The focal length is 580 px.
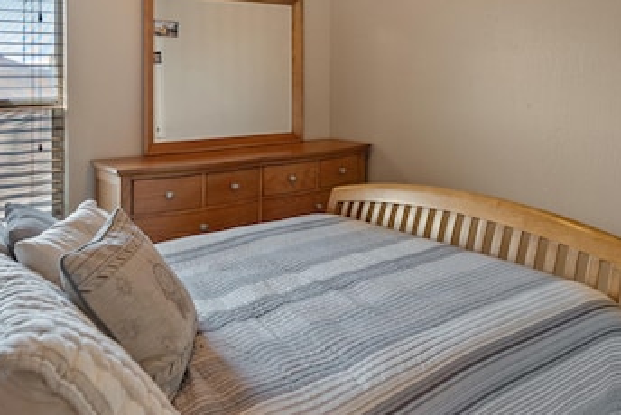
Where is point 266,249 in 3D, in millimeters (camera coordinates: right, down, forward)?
(-159, 146, 2117)

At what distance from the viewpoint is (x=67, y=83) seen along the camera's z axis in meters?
2.93

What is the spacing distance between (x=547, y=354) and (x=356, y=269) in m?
0.63

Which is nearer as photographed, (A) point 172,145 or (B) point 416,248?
(B) point 416,248

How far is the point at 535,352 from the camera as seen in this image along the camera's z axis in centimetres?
151

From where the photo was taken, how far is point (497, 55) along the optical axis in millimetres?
2974

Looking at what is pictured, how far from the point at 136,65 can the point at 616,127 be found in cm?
245

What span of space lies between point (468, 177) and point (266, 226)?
4.44 feet

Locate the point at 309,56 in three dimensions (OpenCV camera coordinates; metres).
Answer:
(-0.01, -1.05, 3.89)

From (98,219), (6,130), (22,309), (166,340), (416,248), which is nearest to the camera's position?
(22,309)

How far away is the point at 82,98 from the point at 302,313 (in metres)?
2.01

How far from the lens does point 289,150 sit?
355cm

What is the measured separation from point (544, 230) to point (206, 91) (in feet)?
7.11

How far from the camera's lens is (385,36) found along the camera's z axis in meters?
3.57

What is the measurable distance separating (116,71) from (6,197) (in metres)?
0.85

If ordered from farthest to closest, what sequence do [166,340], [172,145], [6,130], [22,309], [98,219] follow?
[172,145]
[6,130]
[98,219]
[166,340]
[22,309]

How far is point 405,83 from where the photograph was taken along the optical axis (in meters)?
3.50

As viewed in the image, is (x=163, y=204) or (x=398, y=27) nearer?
(x=163, y=204)

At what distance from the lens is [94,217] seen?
5.44 ft

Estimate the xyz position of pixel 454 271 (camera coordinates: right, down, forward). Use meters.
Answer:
(0.47, 0.20, 1.93)

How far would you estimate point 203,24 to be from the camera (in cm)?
335

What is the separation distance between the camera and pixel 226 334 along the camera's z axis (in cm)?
149

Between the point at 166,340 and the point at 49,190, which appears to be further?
the point at 49,190
